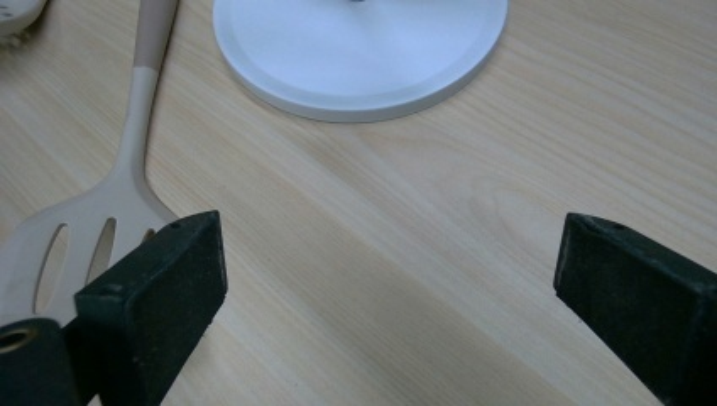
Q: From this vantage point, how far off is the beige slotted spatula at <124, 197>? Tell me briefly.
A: Roughly 8.5 inches.
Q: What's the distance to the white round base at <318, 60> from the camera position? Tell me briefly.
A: 9.4 inches from the camera.
